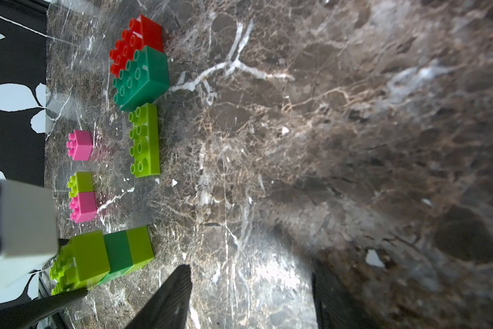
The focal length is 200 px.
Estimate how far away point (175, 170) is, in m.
0.173
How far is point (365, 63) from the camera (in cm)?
8.8
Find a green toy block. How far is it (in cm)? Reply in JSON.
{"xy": [140, 83], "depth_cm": 17.5}
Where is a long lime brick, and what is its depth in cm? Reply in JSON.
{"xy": [81, 266], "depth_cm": 14.3}
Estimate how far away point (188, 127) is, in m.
0.164
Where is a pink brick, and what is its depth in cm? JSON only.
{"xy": [79, 144], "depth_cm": 29.6}
